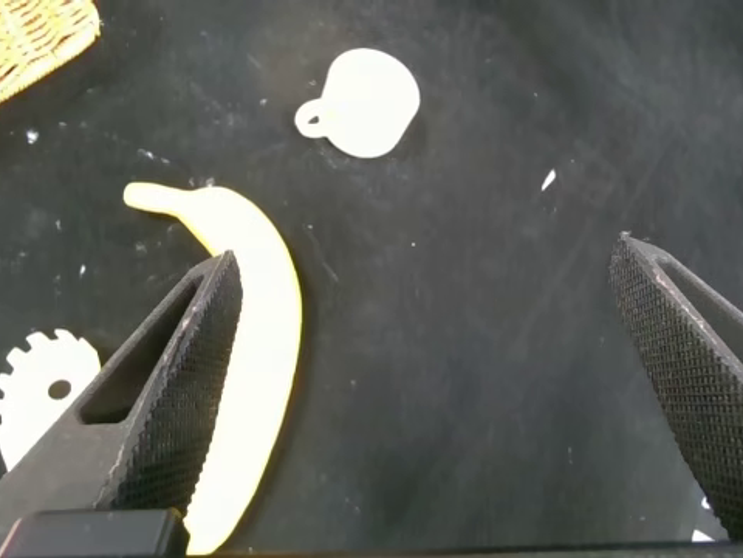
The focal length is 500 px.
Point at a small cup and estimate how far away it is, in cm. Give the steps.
Pixel: (361, 113)
Endpoints: (335, 144), (393, 58)
Size in pixels = √((393 − 335)² + (144 − 58)²) = 104 px
Real size ≈ 6.3 cm
Depth = focal length × real size / size in pixels = 500 × 6.3 / 104 = 30.3 cm
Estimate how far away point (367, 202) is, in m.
0.308
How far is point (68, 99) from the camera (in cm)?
27.2
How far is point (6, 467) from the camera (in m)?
0.210
